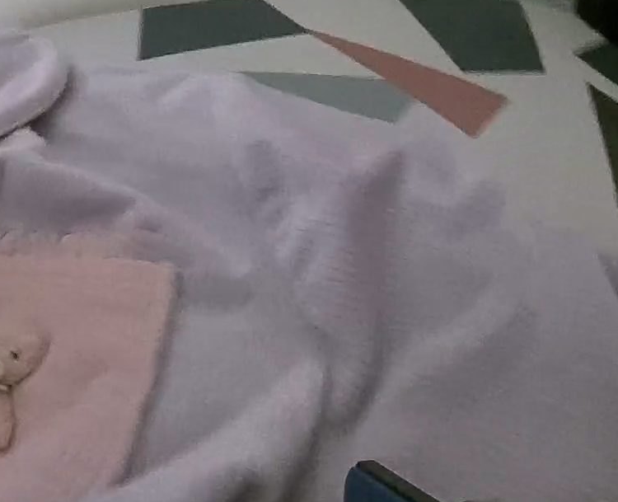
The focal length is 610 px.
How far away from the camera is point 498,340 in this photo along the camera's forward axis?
175 mm

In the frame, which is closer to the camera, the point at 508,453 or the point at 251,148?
the point at 508,453

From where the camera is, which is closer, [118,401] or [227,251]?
[118,401]

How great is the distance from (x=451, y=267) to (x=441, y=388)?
0.131 feet

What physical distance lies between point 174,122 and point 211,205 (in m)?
0.05

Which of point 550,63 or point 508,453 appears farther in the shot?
point 550,63

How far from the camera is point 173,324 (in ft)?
0.65

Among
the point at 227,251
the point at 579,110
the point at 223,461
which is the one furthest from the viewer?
the point at 579,110

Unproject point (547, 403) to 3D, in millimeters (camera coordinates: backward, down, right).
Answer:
(-164, 41, 71)

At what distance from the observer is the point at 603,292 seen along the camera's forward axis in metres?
0.18

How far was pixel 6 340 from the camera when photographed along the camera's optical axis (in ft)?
0.61

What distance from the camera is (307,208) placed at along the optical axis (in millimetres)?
209

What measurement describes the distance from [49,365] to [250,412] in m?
0.07

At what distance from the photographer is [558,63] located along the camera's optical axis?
37.8 centimetres

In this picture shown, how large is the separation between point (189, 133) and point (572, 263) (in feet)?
0.54

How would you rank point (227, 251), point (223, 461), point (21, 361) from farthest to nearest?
1. point (227, 251)
2. point (21, 361)
3. point (223, 461)

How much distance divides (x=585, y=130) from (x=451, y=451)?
239mm

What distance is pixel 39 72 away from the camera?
0.923ft

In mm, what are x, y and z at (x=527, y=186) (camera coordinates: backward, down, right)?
(-290, -33, 110)

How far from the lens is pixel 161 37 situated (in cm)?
36.8

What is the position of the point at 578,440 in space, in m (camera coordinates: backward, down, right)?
(-0.160, 0.051, 0.081)

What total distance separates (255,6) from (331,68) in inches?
3.84

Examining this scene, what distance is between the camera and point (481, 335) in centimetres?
17.7
